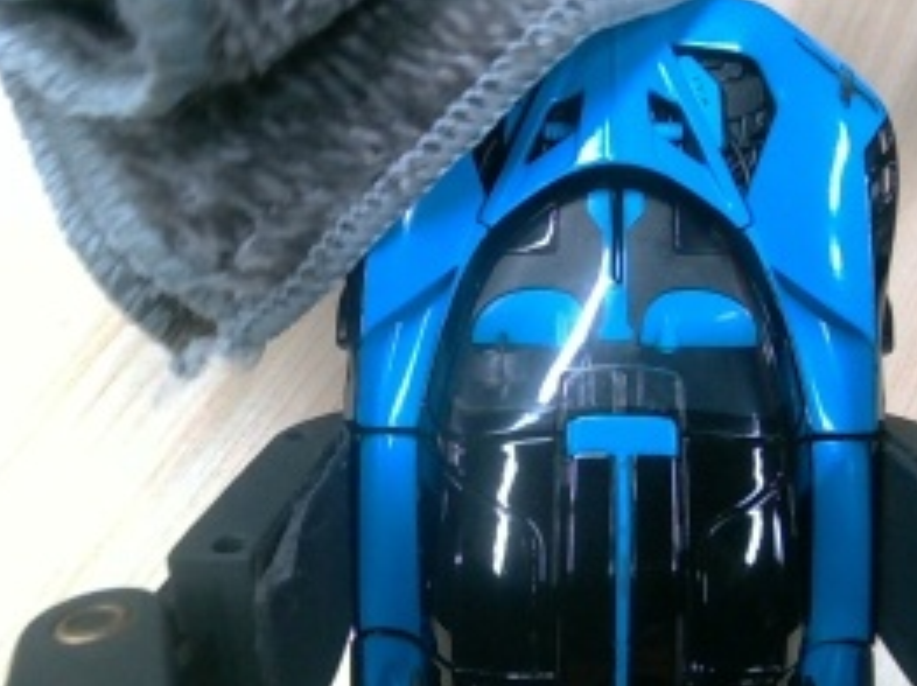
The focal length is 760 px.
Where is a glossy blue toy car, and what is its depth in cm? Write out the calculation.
Position in the image: (614, 302)
Opposite edges: (348, 413), (876, 413)
Size in pixels = 876 − 348 = 528 px
True size ≈ 5.7 cm
Depth = focal length × true size / size in pixels = 760 × 5.7 / 528 = 8.2 cm
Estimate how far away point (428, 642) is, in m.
0.078
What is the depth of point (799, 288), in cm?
8.1
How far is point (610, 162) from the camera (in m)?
0.083
